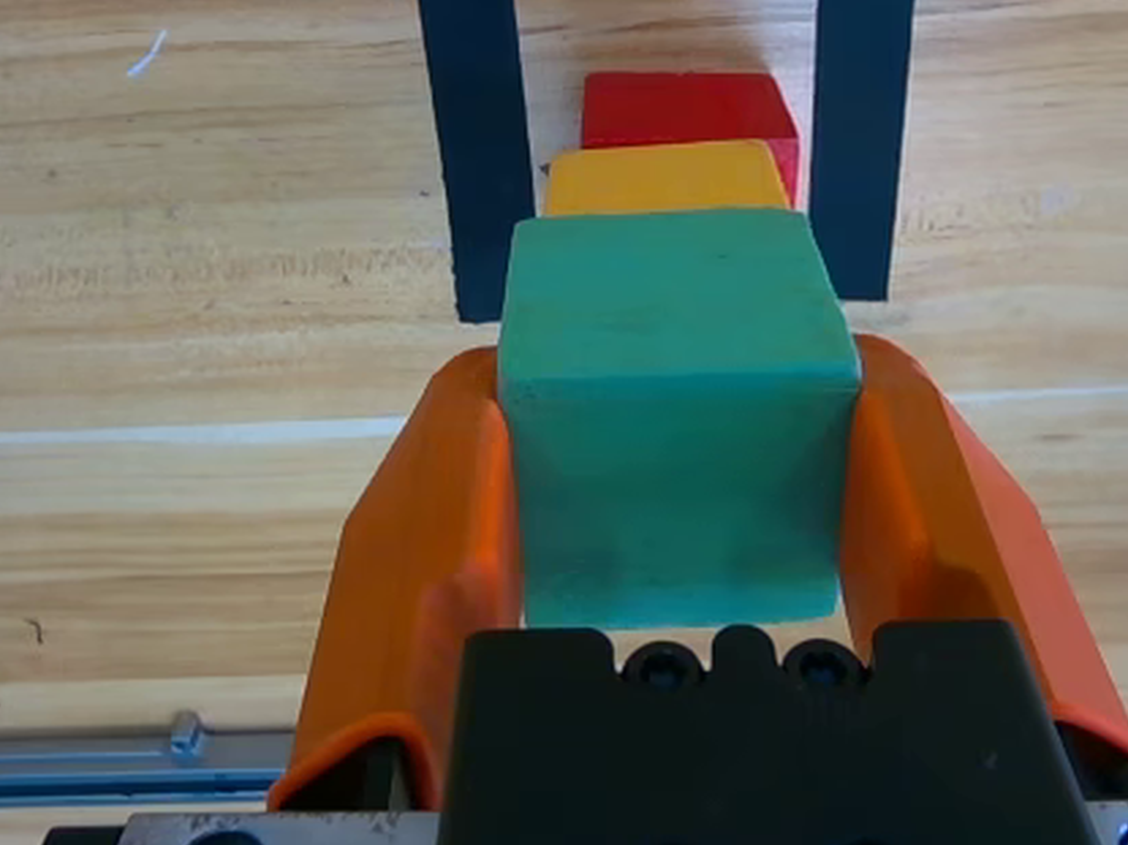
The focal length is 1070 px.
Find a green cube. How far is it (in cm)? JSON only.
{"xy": [680, 408], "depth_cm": 12.2}
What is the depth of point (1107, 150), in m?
0.23
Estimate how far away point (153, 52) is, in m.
0.23
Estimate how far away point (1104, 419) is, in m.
0.27
